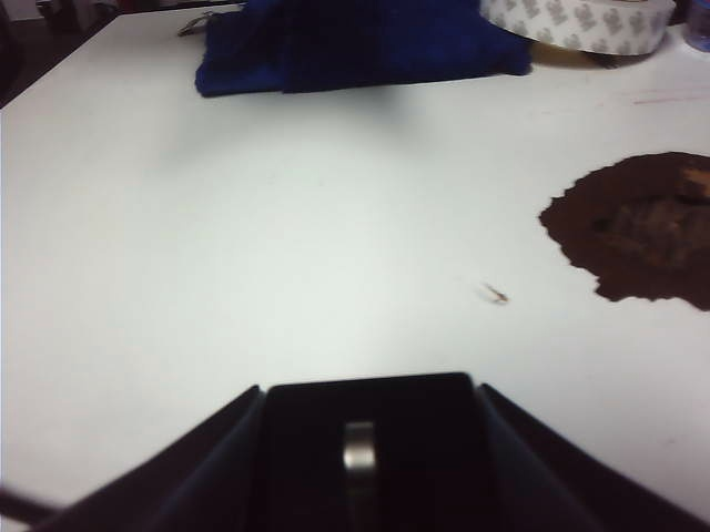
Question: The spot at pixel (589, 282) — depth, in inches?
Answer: approximately 7.1 in

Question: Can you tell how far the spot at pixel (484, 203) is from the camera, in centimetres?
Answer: approximately 21.7 cm

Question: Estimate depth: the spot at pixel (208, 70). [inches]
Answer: approximately 12.8 in

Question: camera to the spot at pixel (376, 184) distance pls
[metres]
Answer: approximately 0.233 m

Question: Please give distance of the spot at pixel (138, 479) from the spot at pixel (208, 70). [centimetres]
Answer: approximately 30.6 cm

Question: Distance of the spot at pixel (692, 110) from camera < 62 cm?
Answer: yes

